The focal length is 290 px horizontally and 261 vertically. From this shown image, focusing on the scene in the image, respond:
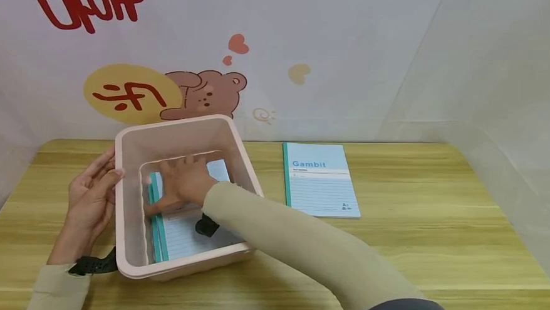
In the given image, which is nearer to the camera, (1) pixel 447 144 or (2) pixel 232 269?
(2) pixel 232 269

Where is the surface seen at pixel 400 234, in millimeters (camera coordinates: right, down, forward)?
(241, 169, 603)

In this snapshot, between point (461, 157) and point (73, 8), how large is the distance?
86.7 cm

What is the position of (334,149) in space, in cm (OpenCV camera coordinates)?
(14.2, -1.4, 72.2)

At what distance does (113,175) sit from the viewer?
423 millimetres

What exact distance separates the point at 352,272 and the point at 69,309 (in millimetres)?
356

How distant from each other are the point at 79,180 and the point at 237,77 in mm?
343

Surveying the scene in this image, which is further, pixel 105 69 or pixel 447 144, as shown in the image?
pixel 447 144

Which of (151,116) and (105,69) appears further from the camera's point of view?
(151,116)

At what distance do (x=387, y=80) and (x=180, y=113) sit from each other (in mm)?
437

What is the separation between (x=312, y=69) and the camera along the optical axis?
566 mm

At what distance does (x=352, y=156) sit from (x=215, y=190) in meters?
0.41

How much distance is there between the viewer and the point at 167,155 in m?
0.56

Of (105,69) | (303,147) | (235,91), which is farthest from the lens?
(303,147)

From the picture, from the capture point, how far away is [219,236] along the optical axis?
506 mm

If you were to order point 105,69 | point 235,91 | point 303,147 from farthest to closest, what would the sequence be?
point 303,147 > point 235,91 > point 105,69

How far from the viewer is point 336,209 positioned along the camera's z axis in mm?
604

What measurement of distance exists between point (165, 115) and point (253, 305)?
1.418 feet

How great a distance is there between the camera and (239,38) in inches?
19.38

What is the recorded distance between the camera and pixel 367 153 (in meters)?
0.73

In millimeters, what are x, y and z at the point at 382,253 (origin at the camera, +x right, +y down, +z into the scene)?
(194, 198, 564)

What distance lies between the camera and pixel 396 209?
2.111ft

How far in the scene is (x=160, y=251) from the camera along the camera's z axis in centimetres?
48.8
